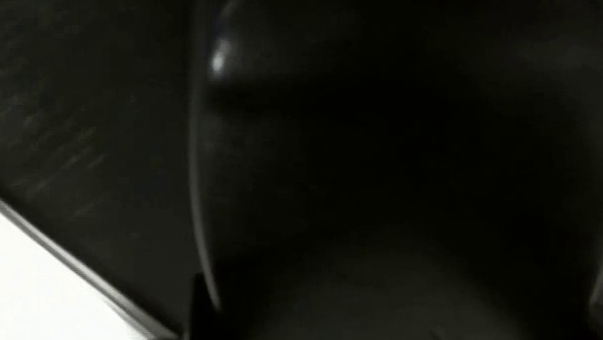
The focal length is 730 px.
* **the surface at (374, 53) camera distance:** 117 mm
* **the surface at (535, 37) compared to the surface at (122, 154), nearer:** the surface at (535, 37)
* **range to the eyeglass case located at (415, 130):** 124 mm
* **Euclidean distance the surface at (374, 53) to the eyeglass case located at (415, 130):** 15 mm
